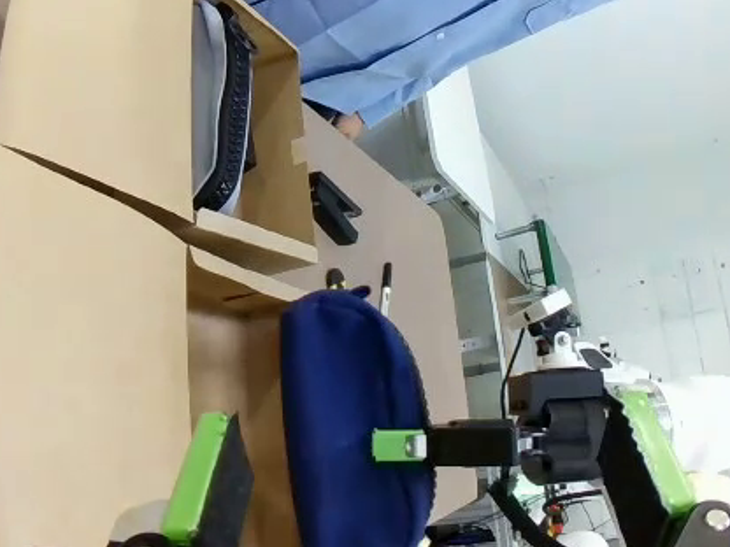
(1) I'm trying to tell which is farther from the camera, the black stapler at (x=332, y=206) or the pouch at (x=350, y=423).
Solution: The black stapler is the farther one.
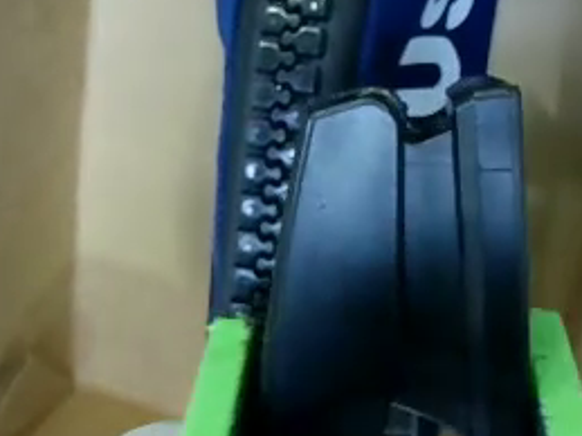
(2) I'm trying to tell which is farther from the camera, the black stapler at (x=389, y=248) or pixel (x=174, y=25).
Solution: Pixel (x=174, y=25) is the farther one.
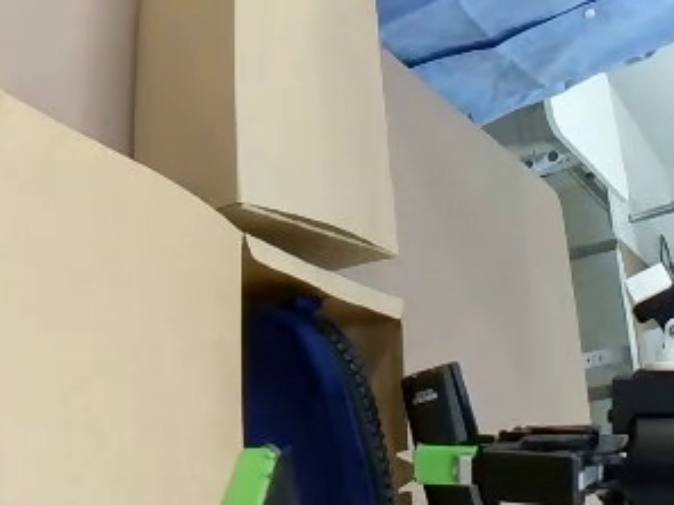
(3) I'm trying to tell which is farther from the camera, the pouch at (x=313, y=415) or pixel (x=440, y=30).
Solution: Pixel (x=440, y=30) is the farther one.
